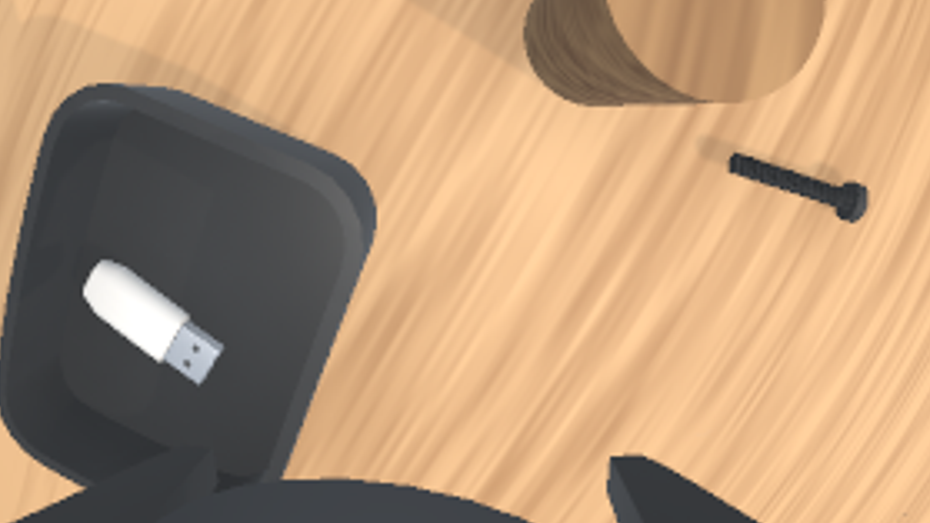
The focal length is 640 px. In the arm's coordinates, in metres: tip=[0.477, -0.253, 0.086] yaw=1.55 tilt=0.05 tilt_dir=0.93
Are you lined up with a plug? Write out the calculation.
Plug: pixel (151, 321)
Spot straight below the gripper: (415, 352)
Offset right in the image ≈ -0.067 m
Offset up in the image ≈ 0.012 m
Image right, in the arm's axes = (cos(yaw), sin(yaw)) = (cos(1.55), sin(1.55)) = (0.021, 1.000)
Image up, in the arm's axes = (-sin(yaw), cos(yaw)) = (-1.000, 0.021)
Move = offset right × image right + offset up × image up = -0.067 × (0.021, 1.000) + 0.012 × (-1.000, 0.021) = (-0.013, -0.067) m
New position = tip + move = (0.477, -0.253) + (-0.013, -0.067) = (0.464, -0.320) m
Distance to move = √((-0.013)² + (-0.067)²) = 0.068 m
Lined up (within 0.02 m)? 0.068 ≥ 0.02, so no
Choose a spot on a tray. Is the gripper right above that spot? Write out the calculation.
Tray: pixel (195, 254)
Spot straight below the gripper: (415, 352)
Offset right in the image ≈ -0.058 m
Offset up in the image ≈ 0.027 m
Image right, in the arm's axes = (cos(yaw), sin(yaw)) = (cos(1.55), sin(1.55)) = (0.021, 1.000)
Image up, in the arm's axes = (-sin(yaw), cos(yaw)) = (-1.000, 0.021)
Move = offset right × image right + offset up × image up = -0.058 × (0.021, 1.000) + 0.027 × (-1.000, 0.021) = (-0.028, -0.057) m
New position = tip + move = (0.477, -0.253) + (-0.028, -0.057) = (0.449, -0.310) m
Distance to move = √((-0.028)² + (-0.057)²) = 0.064 m
Lined up (within 0.02 m)? 0.064 ≥ 0.02, so no
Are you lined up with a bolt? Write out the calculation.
Bolt: pixel (841, 198)
Spot straight below the gripper: (415, 352)
Offset right in the image ≈ 0.116 m
Offset up in the image ≈ 0.040 m
Image right, in the arm's axes = (cos(yaw), sin(yaw)) = (cos(1.55), sin(1.55)) = (0.021, 1.000)
Image up, in the arm's axes = (-sin(yaw), cos(yaw)) = (-1.000, 0.021)
Move = offset right × image right + offset up × image up = 0.116 × (0.021, 1.000) + 0.040 × (-1.000, 0.021) = (-0.038, 0.117) m
New position = tip + move = (0.477, -0.253) + (-0.038, 0.117) = (0.439, -0.136) m
Distance to move = √((-0.038)² + 0.117²) = 0.123 m
Lined up (within 0.02 m)? 0.123 ≥ 0.02, so no
